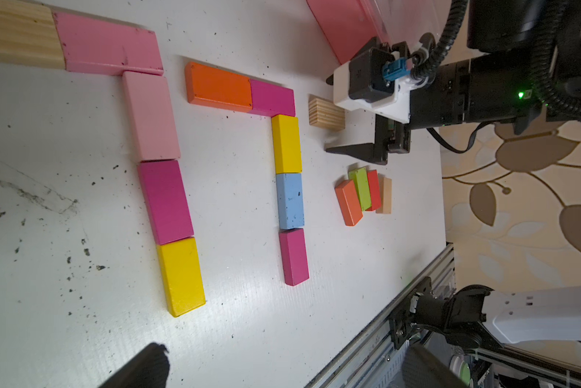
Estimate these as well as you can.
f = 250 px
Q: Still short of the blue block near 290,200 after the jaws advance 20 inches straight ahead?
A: no
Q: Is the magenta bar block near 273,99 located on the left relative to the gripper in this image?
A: yes
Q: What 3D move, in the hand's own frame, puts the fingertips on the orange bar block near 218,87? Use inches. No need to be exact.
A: 2 inches left, 3 inches up and 7 inches forward
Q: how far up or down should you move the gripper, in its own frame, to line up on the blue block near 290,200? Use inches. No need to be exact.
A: 1 inch down
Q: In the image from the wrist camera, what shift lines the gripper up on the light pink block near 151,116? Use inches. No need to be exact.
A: 4 inches left and 3 inches up
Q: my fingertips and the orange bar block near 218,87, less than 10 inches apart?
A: yes
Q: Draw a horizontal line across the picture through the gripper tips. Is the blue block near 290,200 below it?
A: no
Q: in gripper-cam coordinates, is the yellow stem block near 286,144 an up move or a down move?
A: up
